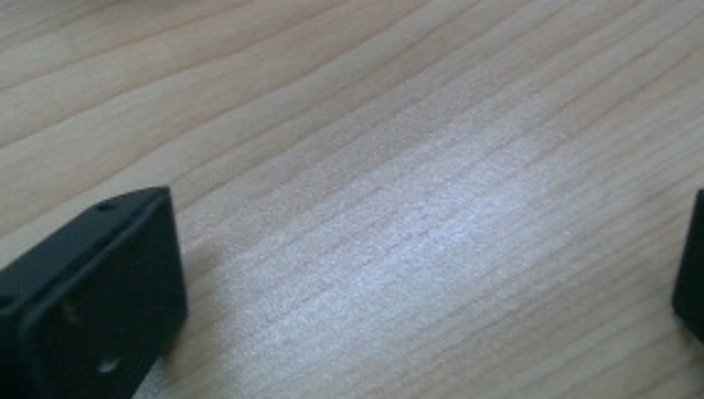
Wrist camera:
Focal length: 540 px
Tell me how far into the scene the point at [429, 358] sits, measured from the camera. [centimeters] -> roughly 9.3 centimeters
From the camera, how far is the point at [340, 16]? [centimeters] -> roughly 12.6 centimeters
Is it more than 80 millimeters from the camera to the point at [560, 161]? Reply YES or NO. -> YES
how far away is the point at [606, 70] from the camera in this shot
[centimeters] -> roughly 11.6 centimeters
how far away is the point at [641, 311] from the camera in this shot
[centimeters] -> roughly 9.3 centimeters
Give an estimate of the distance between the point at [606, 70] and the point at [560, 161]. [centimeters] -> roughly 2.7 centimeters
